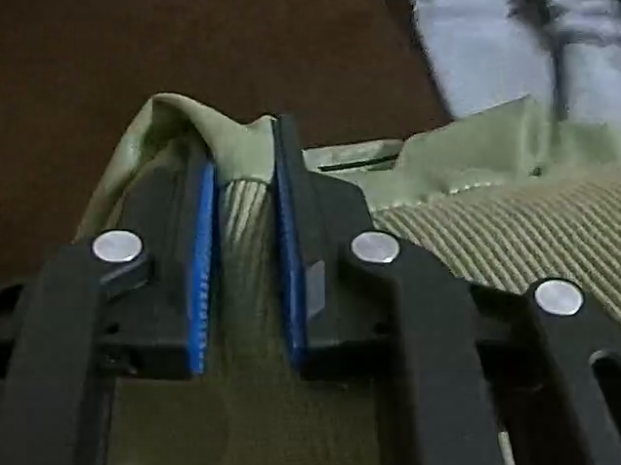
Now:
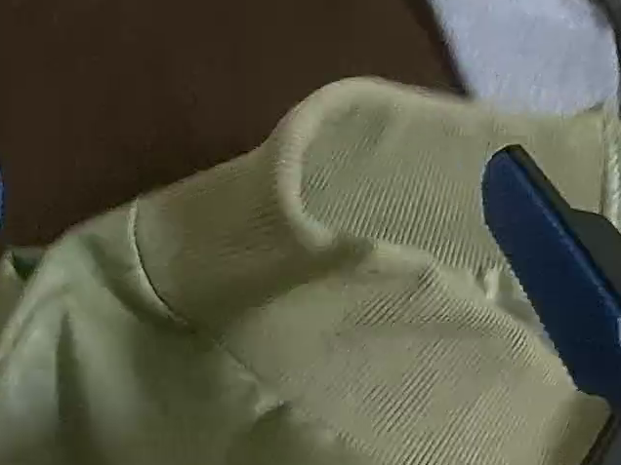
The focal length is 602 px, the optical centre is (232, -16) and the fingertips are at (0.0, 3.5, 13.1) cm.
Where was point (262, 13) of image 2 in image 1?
[302, 33]
